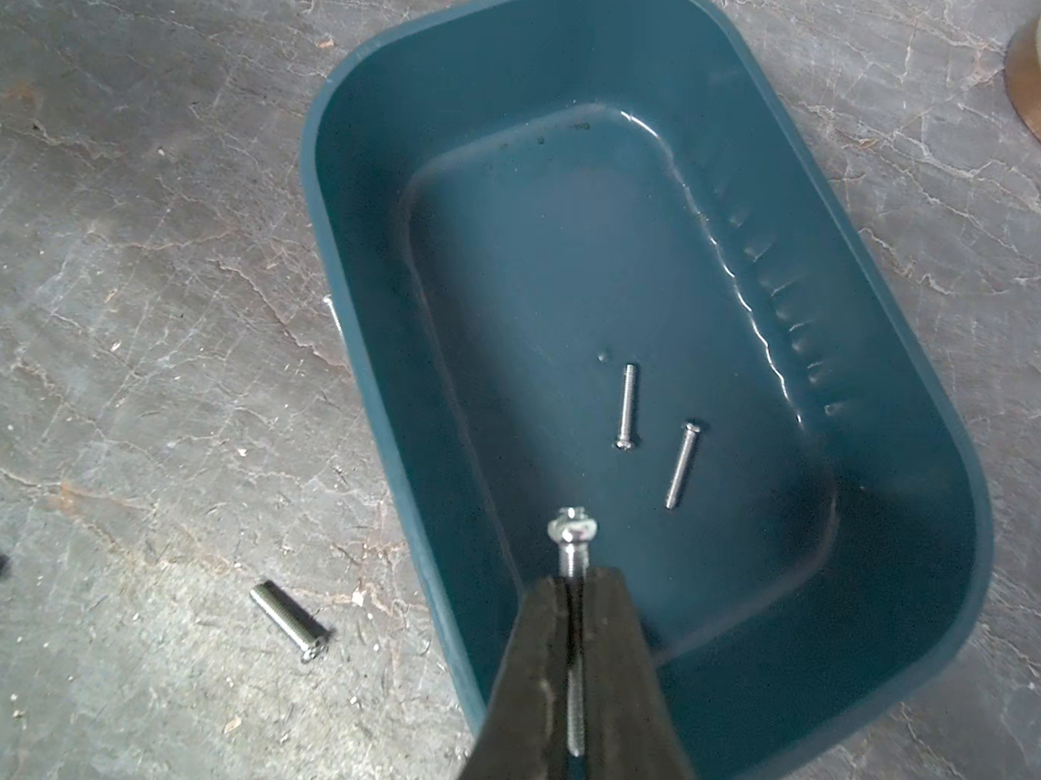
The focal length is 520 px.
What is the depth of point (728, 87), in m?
0.20
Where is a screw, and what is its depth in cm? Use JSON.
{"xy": [689, 427], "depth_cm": 21.7}
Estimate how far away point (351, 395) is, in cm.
21.9
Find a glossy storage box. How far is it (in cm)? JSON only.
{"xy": [577, 209], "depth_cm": 24.4}
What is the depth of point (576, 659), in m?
0.08
